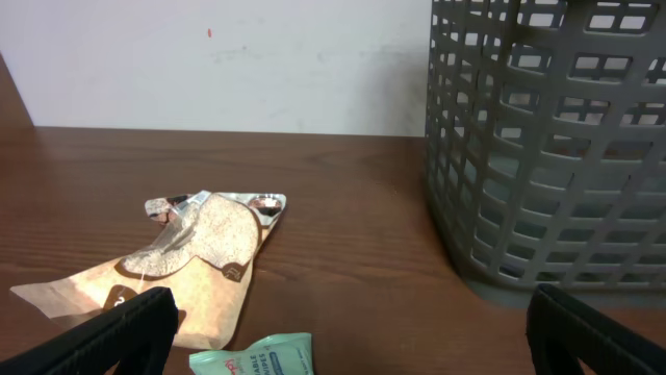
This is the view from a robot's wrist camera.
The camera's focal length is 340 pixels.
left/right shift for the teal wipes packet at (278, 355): 38 mm to the left
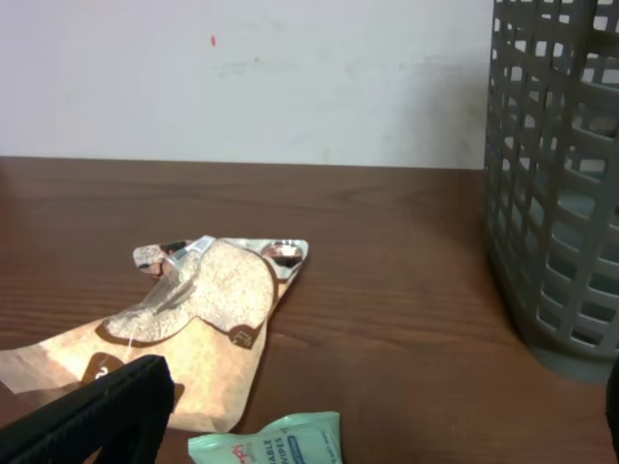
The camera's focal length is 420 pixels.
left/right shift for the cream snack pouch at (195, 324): 128 mm to the left
